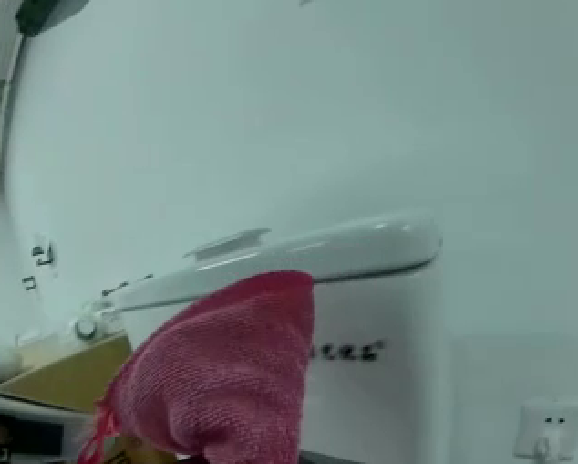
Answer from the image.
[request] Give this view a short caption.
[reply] Pink-red cloth beside a white lidded container
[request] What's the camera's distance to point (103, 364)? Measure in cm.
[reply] ~34.9 centimetres
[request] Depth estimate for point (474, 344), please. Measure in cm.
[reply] ~27.7 centimetres
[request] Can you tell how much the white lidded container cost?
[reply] No, I can't tell its price from this photo.
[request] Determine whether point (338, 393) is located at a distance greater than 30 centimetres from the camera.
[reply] nope
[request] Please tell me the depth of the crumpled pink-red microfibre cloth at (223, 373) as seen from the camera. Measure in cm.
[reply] ~8.0 centimetres
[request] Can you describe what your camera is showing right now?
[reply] A pink-red textured cloth is in the foreground, in front of a white container with a rounded lid and some dark lettering. Behind them is a plain pale wall with a socket at the lower right. Some brown, box-like shapes and other clutter are at the lower left.
